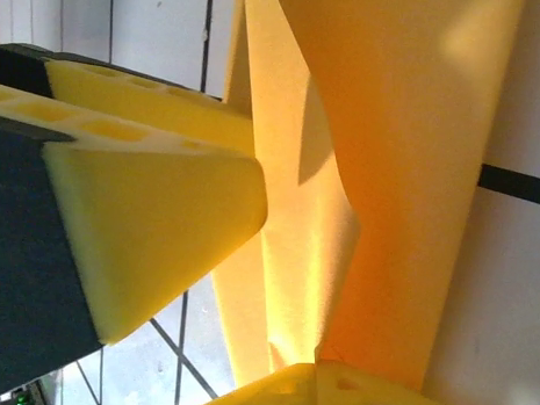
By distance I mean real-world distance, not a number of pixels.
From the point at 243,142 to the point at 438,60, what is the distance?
5.9 cm

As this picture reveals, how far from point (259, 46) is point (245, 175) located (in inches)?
1.63

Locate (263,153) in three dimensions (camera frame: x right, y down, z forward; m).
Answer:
(-0.002, -0.012, 0.114)

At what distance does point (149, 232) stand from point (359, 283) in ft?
0.151

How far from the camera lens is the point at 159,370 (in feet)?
0.668

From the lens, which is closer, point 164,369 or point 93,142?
point 93,142

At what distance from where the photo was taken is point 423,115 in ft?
0.277

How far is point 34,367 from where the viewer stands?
0.079m

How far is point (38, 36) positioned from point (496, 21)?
37.5 centimetres

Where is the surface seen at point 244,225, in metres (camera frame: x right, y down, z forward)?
(-0.005, 0.005, 0.093)

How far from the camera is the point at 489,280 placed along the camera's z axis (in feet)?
0.252

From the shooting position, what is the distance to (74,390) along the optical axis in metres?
0.343

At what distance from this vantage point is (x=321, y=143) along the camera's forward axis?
0.099 m

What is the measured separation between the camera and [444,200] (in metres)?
0.082

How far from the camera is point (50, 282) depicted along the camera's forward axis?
0.074m

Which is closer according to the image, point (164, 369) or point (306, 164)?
point (306, 164)

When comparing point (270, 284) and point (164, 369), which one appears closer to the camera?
point (270, 284)

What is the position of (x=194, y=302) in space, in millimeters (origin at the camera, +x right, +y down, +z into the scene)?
(-28, 37, 172)

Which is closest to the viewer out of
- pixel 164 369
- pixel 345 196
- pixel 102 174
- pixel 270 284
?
pixel 102 174

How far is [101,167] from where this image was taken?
0.232 ft

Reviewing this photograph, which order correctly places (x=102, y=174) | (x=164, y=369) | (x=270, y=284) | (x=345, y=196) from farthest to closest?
(x=164, y=369), (x=270, y=284), (x=345, y=196), (x=102, y=174)

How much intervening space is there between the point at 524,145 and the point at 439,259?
0.025 meters

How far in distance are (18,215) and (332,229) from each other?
0.057 metres
